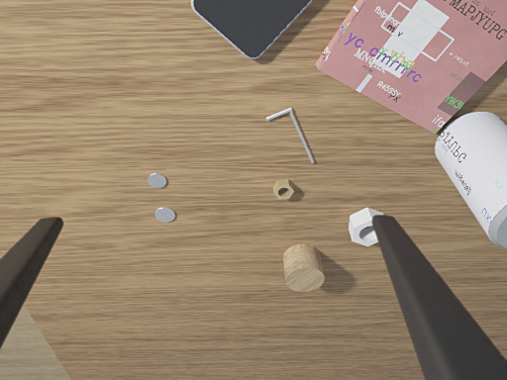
How far does the arm still need to advance before the fingertips are even with the hex key (meters)? Leave out the unit.

0.252

Robot, how far are your fingertips from the nut at x=284, y=193 (meters)? Leave out the unit.

0.319

quick check: the nut at x=361, y=222 left or right of the tool tip

right

how much to nudge the hand left or right for the coin at x=164, y=214
Report lengths in meters. Leave out the unit. Count right as positive.

-0.088

Is the coin at x=156, y=180 less than 0.2 metres from where the fingers end? (Y/N)

N.

Where does the can at x=478, y=167 sit laterally compared with the fingertips (meters)? Leave out the unit. Positive means right.

0.200

